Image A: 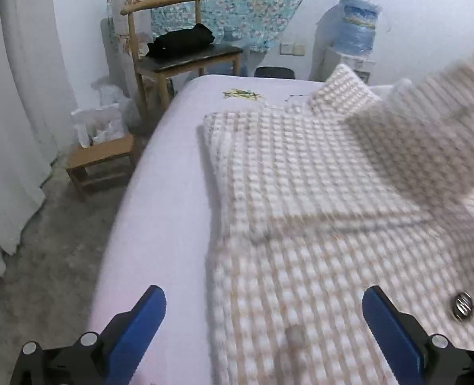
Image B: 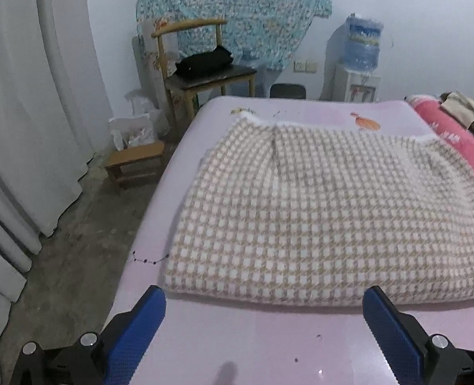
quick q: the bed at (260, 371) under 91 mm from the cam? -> no
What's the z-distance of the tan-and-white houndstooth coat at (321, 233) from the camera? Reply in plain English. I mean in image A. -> About 168 mm from the camera.
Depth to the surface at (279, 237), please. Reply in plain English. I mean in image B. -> The depth is 253 mm.
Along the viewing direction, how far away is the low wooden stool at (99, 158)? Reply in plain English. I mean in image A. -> Around 789 mm.
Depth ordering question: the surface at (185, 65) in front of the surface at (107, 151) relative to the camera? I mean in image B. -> yes
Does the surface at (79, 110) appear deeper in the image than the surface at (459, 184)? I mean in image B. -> yes
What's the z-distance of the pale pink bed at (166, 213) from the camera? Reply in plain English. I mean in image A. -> Its depth is about 201 mm.
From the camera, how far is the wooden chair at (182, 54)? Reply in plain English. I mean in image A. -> Roughly 888 mm.
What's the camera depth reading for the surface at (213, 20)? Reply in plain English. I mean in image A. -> I'd estimate 1214 mm.
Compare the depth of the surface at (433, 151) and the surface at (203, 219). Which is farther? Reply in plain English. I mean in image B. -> The farther one is the surface at (433, 151).
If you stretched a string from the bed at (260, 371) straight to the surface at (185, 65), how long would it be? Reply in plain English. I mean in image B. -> Around 1225 mm.
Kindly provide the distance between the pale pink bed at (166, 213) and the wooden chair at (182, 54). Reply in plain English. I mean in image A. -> 925 mm or so.
